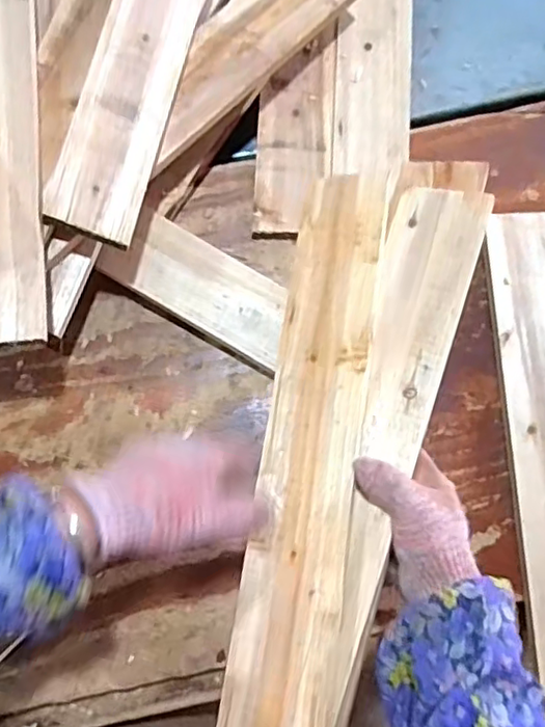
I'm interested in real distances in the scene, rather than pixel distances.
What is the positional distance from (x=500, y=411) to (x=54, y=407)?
446 mm

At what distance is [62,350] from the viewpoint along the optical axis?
63.7cm

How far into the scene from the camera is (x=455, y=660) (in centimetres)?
43.3

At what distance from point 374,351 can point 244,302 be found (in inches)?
6.23

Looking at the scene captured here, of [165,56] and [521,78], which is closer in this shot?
[165,56]

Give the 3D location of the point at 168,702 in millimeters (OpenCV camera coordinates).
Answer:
(-102, 330, 596)

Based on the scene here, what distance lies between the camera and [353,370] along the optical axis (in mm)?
527

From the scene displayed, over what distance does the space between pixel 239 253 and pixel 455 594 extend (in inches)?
15.38

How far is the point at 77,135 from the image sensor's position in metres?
0.564

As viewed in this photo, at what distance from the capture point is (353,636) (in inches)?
18.24

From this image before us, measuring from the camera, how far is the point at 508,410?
63.6 centimetres

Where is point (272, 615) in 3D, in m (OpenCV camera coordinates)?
(-0.001, 0.191, 0.470)

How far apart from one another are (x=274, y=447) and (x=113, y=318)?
23.5 cm

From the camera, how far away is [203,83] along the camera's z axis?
2.015ft

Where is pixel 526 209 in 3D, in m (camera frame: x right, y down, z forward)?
(0.265, -0.160, 0.691)

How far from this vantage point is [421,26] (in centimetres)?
73.9

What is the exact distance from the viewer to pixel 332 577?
46.9 cm

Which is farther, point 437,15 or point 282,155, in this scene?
point 437,15

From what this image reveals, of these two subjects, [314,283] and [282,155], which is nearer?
[314,283]

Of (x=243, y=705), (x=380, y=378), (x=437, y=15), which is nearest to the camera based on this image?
(x=243, y=705)

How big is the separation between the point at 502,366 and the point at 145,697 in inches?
18.74

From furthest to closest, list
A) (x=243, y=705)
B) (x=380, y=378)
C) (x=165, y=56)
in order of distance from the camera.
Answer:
(x=165, y=56) > (x=380, y=378) > (x=243, y=705)

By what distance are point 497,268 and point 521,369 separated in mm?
105
